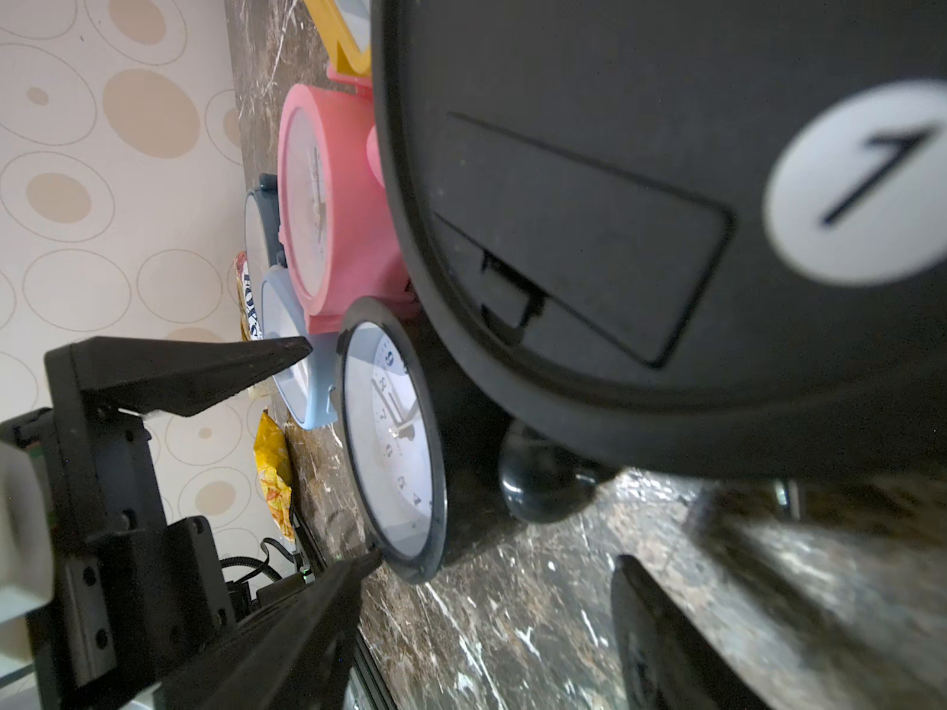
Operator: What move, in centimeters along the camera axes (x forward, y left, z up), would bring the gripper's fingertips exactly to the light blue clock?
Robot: (15.1, 10.8, 3.1)
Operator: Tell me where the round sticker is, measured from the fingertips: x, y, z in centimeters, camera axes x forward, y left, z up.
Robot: (-6.6, -3.0, 6.2)
